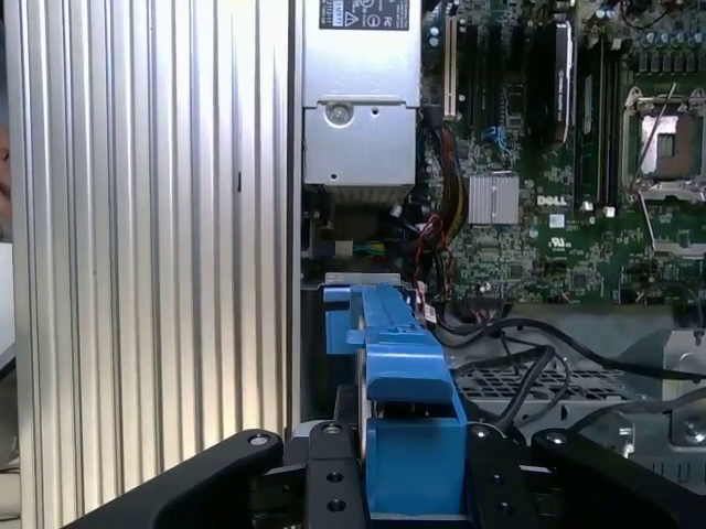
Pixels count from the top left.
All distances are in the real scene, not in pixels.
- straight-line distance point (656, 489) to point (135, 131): 452 millimeters
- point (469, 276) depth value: 391 millimeters
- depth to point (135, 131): 408 millimeters
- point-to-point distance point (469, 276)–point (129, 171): 330 millimeters
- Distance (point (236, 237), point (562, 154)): 307 millimeters
